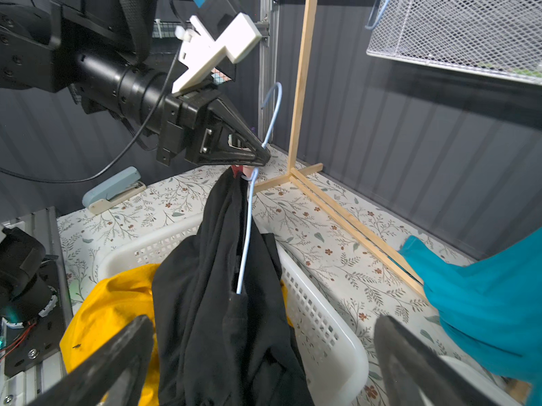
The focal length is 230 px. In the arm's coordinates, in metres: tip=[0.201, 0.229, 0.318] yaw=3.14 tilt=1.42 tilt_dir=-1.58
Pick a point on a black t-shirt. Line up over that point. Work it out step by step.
Black t-shirt: pixel (226, 281)
Spot straight below the gripper: below the image
Error right in the image ≈ -0.044 m
Error up in the image ≈ 0.121 m
Image right, in the arm's axes = (cos(yaw), sin(yaw)) = (cos(3.14), sin(3.14)) = (-1.000, 0.002)
Image up, in the arm's axes = (-sin(yaw), cos(yaw)) = (-0.002, -1.000)
Move = error right * image right + error up * image up = -0.044 * (-1.000, 0.002) + 0.121 * (-0.002, -1.000) = (0.044, -0.121) m
Target = tip + move = (0.201, 0.229) + (0.044, -0.121) = (0.245, 0.108) m
Length of the move = sqrt(0.044^2 + (-0.121)^2) = 0.129 m
Lined up already (within 0.02 m)? 0.129 >= 0.02, so no
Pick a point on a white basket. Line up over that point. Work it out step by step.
White basket: pixel (321, 327)
Spot straight below the gripper: below the image
Error right in the image ≈ 0.087 m
Error up in the image ≈ 0.121 m
Image right, in the arm's axes = (cos(yaw), sin(yaw)) = (cos(3.14), sin(3.14)) = (-1.000, 0.002)
Image up, in the arm's axes = (-sin(yaw), cos(yaw)) = (-0.002, -1.000)
Move = error right * image right + error up * image up = 0.087 * (-1.000, 0.002) + 0.121 * (-0.002, -1.000) = (-0.087, -0.121) m
Target = tip + move = (0.201, 0.229) + (-0.087, -0.121) = (0.114, 0.108) m
Length of the move = sqrt((-0.087)^2 + (-0.121)^2) = 0.149 m
Lined up already (within 0.02 m)? 0.149 >= 0.02, so no
